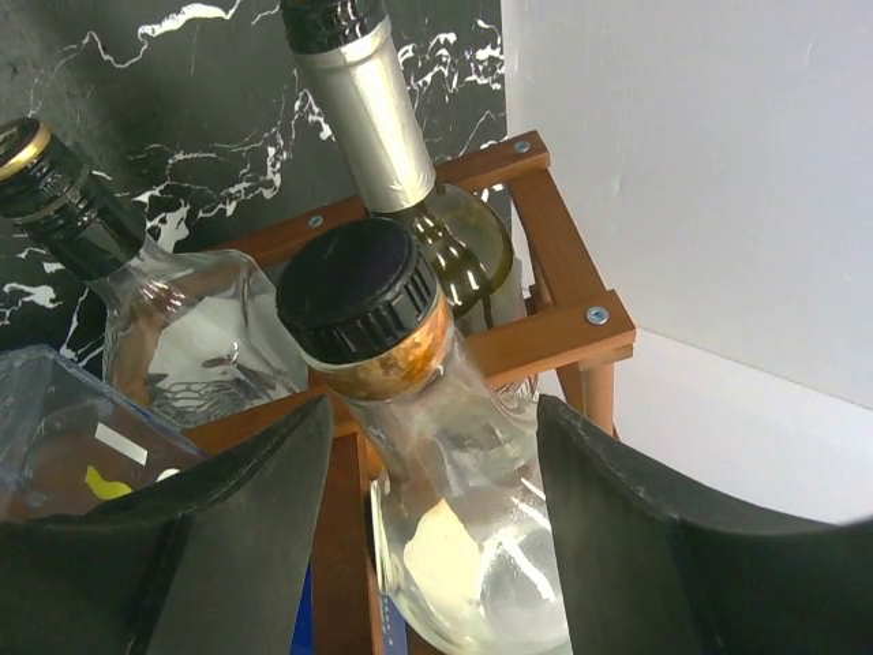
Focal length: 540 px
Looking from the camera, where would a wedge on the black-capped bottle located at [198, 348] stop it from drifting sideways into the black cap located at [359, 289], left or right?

right

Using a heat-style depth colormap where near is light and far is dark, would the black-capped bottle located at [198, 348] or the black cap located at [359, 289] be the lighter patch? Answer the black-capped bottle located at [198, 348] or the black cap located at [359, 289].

the black cap

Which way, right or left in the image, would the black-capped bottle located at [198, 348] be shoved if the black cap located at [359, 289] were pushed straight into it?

left

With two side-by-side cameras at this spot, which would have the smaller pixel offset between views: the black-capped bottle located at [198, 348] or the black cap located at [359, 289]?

the black-capped bottle

